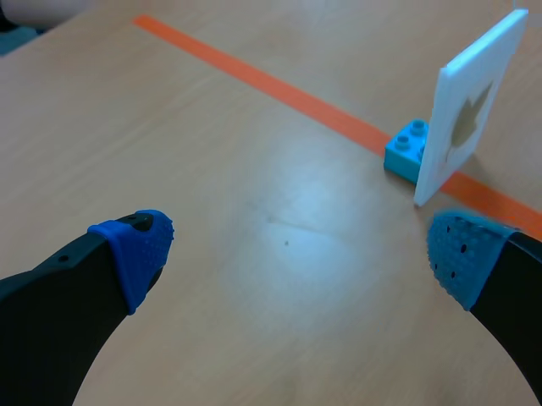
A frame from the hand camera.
What's the distance to the surface at (x=345, y=177) from the camera position?
A) 22.5 cm
B) 68.6 cm
C) 39.3 cm
A) 22.5 cm
Of the surface at (x=25, y=311) and the small blue brick at (x=406, y=150), which is a longer way from the camera?
A) the surface at (x=25, y=311)
B) the small blue brick at (x=406, y=150)
B) the small blue brick at (x=406, y=150)
The surface at (x=298, y=233) — depth?
A) 68.5 cm
B) 37.7 cm
C) 11.5 cm
D) 20.8 cm
D) 20.8 cm
Which is the more faraway one, the surface at (x=179, y=253) or the surface at (x=212, y=122)?
A) the surface at (x=212, y=122)
B) the surface at (x=179, y=253)
A) the surface at (x=212, y=122)
Estimate the camera's range to the surface at (x=20, y=161).
A) 10.5 cm
B) 20.8 cm
C) 29.3 cm
D) 14.8 cm
C) 29.3 cm
Any idea how far the surface at (x=211, y=158) is from the small blue brick at (x=406, y=150)?
A) 3.4 cm
B) 6.9 cm
C) 13.9 cm
D) 1.7 cm
C) 13.9 cm
What's the depth to the surface at (x=211, y=158)?
A) 101.9 cm
B) 25.5 cm
C) 64.2 cm
D) 40.4 cm
B) 25.5 cm
